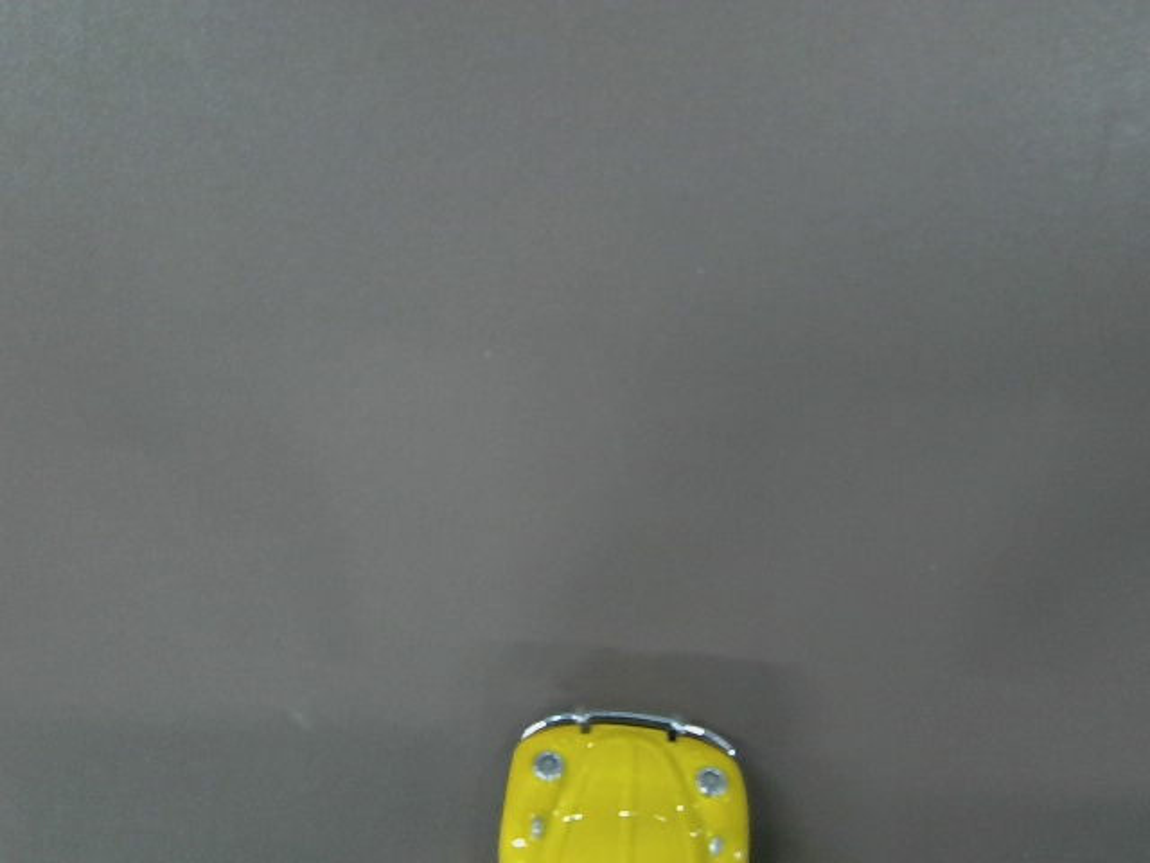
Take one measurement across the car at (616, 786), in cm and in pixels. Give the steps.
True size ~ 4.9 cm
Opposite edges: (507, 786), (744, 786)
Apparent size = 744 - 507 = 237 px
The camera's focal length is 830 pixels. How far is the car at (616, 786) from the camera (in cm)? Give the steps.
Distance = focal length * true size / apparent size = 830 * 4.9 / 237 = 17.2 cm
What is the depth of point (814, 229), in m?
0.176
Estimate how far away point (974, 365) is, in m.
0.181
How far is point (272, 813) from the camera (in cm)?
19.0
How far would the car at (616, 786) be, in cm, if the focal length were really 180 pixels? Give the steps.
Distance = focal length * true size / apparent size = 180 * 4.9 / 237 = 3.7 cm
